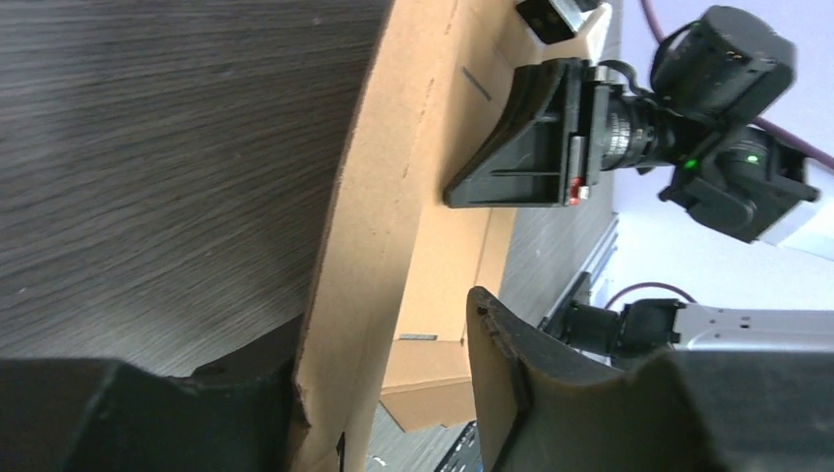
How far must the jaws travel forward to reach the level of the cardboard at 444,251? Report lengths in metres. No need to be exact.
0.11 metres

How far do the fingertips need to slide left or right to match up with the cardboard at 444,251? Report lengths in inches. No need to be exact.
Right: 1 inch

